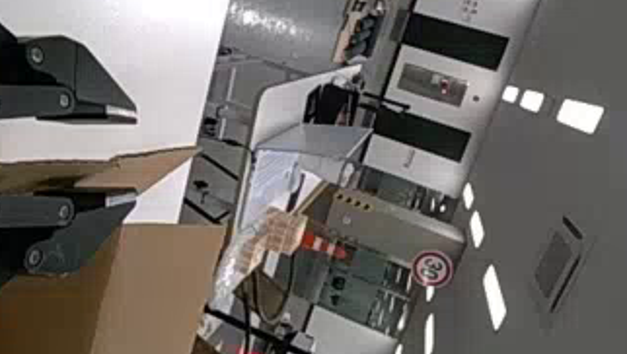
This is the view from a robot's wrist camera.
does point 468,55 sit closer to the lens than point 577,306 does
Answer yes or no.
No.
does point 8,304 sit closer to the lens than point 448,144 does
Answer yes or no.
Yes.
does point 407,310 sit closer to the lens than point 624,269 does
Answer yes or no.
No.
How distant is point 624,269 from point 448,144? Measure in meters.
About 6.10 meters.
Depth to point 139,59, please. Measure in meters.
About 0.38 meters.
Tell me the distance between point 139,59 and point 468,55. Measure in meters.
About 8.94 meters.
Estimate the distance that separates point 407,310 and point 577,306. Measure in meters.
About 6.80 meters.
